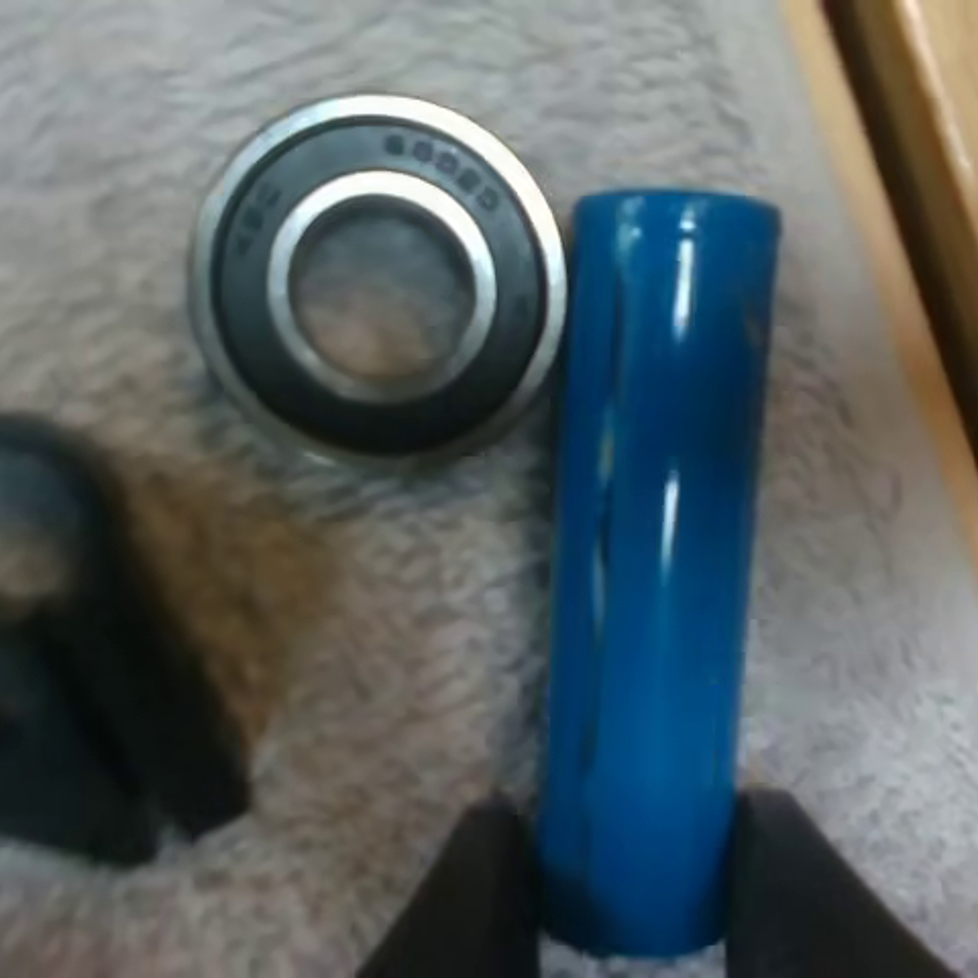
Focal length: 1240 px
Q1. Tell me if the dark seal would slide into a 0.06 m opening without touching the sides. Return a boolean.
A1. True

